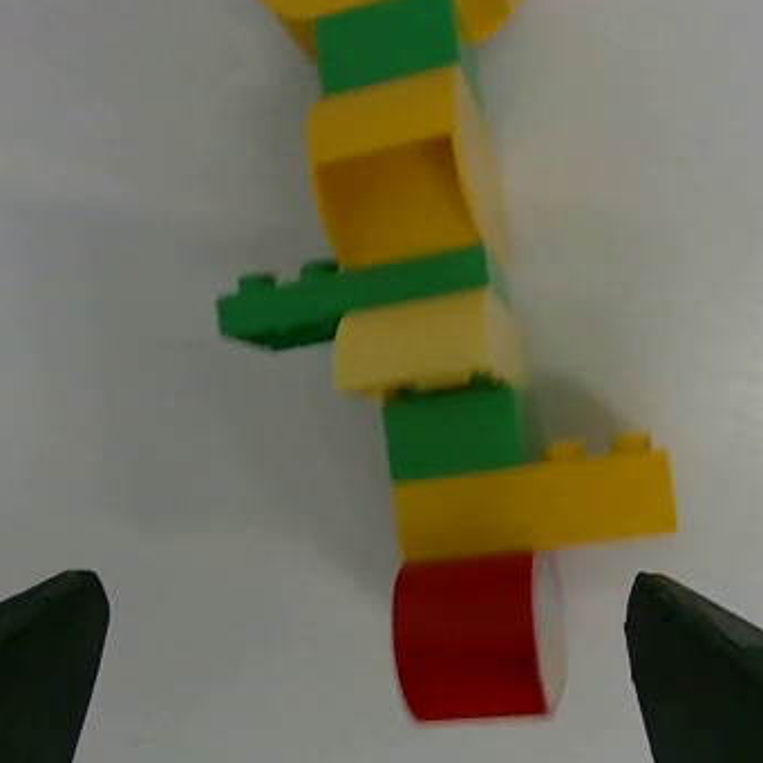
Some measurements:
If the long yellow lego at (x=576, y=500) were nudged slightly rightward in the image, would it get farther sideways from the green brick at (x=385, y=41)?
yes
Measuring distance in pixels from the image's bottom edge, which of the long yellow lego at (x=576, y=500) or the green brick at (x=385, y=41) is closer?
the long yellow lego
If the camera photo were rotated 180 degrees, which side of the green brick at (x=385, y=41) would the long yellow lego at (x=576, y=500) appear on: left or right?
left
